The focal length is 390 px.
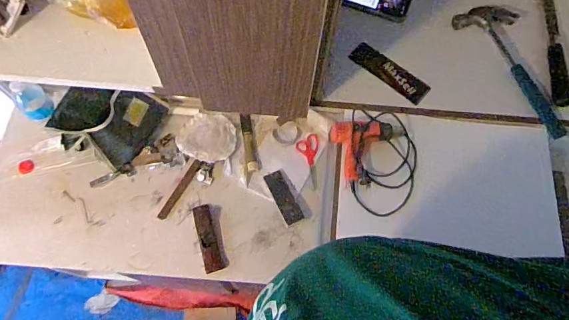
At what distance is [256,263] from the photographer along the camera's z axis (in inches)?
43.65

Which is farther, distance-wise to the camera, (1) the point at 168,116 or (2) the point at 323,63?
(1) the point at 168,116

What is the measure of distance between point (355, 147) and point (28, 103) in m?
0.929

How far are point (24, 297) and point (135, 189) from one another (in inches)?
48.49

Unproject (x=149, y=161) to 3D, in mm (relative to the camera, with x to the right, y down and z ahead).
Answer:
(-414, 3, 1203)

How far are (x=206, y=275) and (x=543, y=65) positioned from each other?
0.925m

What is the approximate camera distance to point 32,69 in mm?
642

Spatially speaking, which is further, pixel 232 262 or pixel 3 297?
pixel 3 297

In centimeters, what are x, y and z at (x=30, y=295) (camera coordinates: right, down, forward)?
(-122.7, 65.6, 189.7)

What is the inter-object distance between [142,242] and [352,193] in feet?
2.047

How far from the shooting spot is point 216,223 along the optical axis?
115.0 cm

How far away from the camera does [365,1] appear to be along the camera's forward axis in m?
0.666

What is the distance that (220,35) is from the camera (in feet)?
1.474

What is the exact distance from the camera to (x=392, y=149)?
120.3cm

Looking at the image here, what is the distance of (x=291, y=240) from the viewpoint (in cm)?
113.3

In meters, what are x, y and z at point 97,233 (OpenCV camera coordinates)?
(-0.543, 0.214, 1.139)

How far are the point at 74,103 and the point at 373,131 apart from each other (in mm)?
885

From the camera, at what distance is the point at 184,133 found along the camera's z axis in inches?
48.17

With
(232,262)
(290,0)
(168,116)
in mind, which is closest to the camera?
(290,0)

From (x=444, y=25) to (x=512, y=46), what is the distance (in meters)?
0.116

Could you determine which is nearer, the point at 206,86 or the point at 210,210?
the point at 206,86

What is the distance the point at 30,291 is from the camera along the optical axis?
189.8 cm

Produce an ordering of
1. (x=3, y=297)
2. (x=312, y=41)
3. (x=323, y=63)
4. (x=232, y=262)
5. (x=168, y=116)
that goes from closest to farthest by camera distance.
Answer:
(x=312, y=41) < (x=323, y=63) < (x=232, y=262) < (x=168, y=116) < (x=3, y=297)
